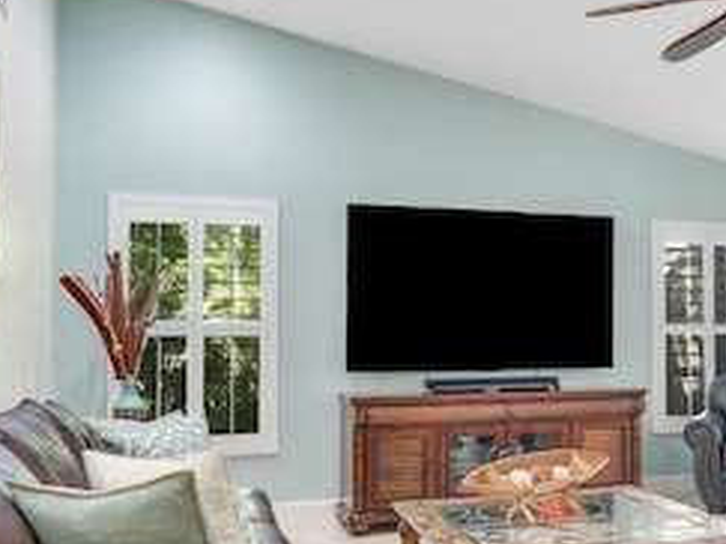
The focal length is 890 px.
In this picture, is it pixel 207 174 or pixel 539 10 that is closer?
pixel 539 10

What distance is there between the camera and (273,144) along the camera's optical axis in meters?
5.66

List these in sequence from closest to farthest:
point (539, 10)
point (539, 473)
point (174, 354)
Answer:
point (539, 473), point (539, 10), point (174, 354)

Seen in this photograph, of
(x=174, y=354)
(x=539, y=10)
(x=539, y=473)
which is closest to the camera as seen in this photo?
(x=539, y=473)

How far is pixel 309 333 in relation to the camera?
561 cm

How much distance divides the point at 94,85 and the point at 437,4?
2051 mm

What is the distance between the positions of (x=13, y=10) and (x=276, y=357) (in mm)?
2360

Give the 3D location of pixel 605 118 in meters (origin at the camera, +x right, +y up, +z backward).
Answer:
(1.66, 1.05, -5.92)

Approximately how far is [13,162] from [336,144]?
2.12 metres

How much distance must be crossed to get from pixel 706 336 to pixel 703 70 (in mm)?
2157

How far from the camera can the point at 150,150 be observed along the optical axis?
5529 millimetres

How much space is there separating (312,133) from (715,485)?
10.7ft

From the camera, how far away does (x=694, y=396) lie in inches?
238

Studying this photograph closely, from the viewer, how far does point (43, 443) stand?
9.55ft

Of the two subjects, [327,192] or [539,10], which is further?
[327,192]

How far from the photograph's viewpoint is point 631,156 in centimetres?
605

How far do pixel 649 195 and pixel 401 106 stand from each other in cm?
184

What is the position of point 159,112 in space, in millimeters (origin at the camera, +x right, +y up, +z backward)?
(-1120, 918, -5560)

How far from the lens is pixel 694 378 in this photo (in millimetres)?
6067

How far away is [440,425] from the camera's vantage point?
5186mm

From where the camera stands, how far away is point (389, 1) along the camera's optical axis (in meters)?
4.85

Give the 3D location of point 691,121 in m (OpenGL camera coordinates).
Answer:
(2.14, 0.99, -5.57)

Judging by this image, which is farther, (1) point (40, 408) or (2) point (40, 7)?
(2) point (40, 7)
